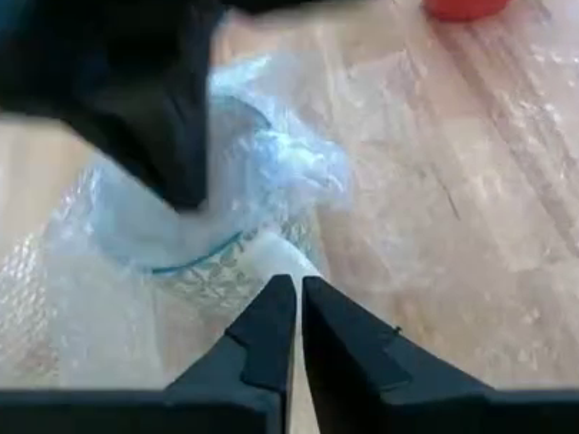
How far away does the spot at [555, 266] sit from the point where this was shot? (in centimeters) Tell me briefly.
23.5 centimeters.
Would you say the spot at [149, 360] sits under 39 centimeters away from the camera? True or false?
True
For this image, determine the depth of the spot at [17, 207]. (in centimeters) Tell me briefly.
About 37.0 centimeters from the camera.
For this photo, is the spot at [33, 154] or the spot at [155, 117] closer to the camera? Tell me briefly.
Looks like the spot at [155, 117].
